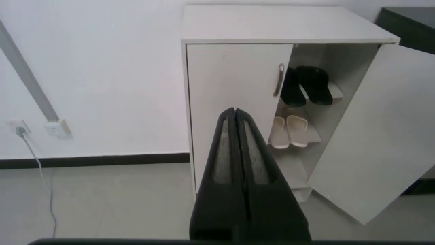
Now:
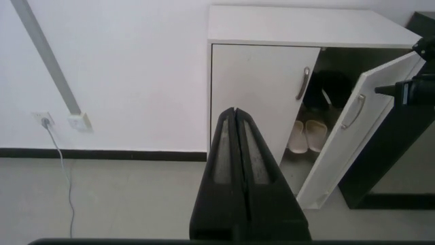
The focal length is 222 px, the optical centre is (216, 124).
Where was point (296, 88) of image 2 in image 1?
[273, 85]
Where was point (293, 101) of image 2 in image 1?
[271, 97]
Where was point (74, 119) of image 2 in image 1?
[51, 126]
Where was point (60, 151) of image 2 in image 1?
[39, 160]
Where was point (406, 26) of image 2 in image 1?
[374, 21]
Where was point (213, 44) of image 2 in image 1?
[187, 44]
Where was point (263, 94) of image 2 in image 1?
[241, 92]
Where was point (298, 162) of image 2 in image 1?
[281, 157]
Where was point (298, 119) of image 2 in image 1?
[277, 115]
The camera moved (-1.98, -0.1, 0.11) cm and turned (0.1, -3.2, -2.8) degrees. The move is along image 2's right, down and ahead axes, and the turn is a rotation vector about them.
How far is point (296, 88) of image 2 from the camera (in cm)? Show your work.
Same point in image 1: (273, 85)
Lens distortion: small
Without the rotation = (273, 85) rotated by (-0.1, 3.2, 2.8) degrees = (288, 88)
Shift in x = 288 − 296 = -8 px, too small to triangulate
Depth ≈ 55.7 cm
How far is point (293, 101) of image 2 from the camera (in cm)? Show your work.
Same point in image 1: (271, 97)
Lens distortion: small
Without the rotation = (271, 97) rotated by (-0.1, 3.2, 2.8) degrees = (286, 100)
Shift in x = 286 − 293 = -7 px, too small to triangulate
Depth ≈ 58.5 cm
